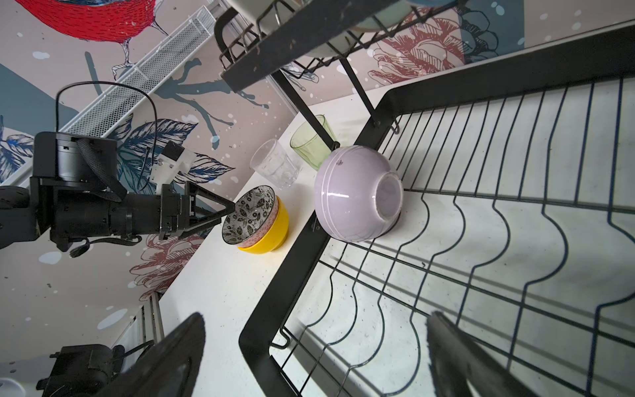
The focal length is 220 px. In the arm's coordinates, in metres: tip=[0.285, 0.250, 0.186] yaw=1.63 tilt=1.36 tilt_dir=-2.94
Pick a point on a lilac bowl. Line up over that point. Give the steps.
Lilac bowl: pixel (358, 189)
Where the gripper would land: (426, 391)
Error right in the picture ≈ 0.012 m, ignoring height (the point only appears left of the landing spot because of the viewpoint)
Error up in the picture ≈ 0.138 m
Picture right, in the arm's axes = (cos(yaw), sin(yaw)) = (cos(1.63), sin(1.63)) = (-0.059, 0.998)
Picture up, in the arm's axes = (-sin(yaw), cos(yaw)) = (-0.998, -0.059)
Move = error right · picture right + error up · picture up = 0.012 · (-0.059, 0.998) + 0.138 · (-0.998, -0.059) = (-0.138, 0.004) m
New position = tip + move = (0.285, 0.250) + (-0.138, 0.004) = (0.147, 0.254) m
Length of the move = √((-0.138)² + 0.004²) = 0.138 m
Lined up before the move (within 0.02 m)? 0.138 ≥ 0.02, so no
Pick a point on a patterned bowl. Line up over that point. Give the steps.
Patterned bowl: pixel (254, 205)
Where the gripper would land: (426, 391)
Error right in the picture ≈ -0.217 m
Error up in the picture ≈ 0.289 m
Picture right, in the arm's axes = (cos(yaw), sin(yaw)) = (cos(1.63), sin(1.63)) = (-0.059, 0.998)
Picture up, in the arm's axes = (-sin(yaw), cos(yaw)) = (-0.998, -0.059)
Move = error right · picture right + error up · picture up = -0.217 · (-0.059, 0.998) + 0.289 · (-0.998, -0.059) = (-0.276, -0.234) m
New position = tip + move = (0.285, 0.250) + (-0.276, -0.234) = (0.009, 0.016) m
Length of the move = √((-0.276)² + (-0.234)²) = 0.362 m
Lined up before the move (within 0.02 m)? 0.362 ≥ 0.02, so no
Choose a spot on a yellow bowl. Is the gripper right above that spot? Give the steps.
Yellow bowl: pixel (272, 240)
Where the gripper would land: (426, 391)
Error right in the picture ≈ -0.176 m
Error up in the picture ≈ 0.205 m
Picture right, in the arm's axes = (cos(yaw), sin(yaw)) = (cos(1.63), sin(1.63)) = (-0.059, 0.998)
Picture up, in the arm's axes = (-sin(yaw), cos(yaw)) = (-0.998, -0.059)
Move = error right · picture right + error up · picture up = -0.176 · (-0.059, 0.998) + 0.205 · (-0.998, -0.059) = (-0.194, -0.188) m
New position = tip + move = (0.285, 0.250) + (-0.194, -0.188) = (0.091, 0.062) m
Length of the move = √((-0.194)² + (-0.188)²) = 0.270 m
Lined up (within 0.02 m)? 0.270 ≥ 0.02, so no
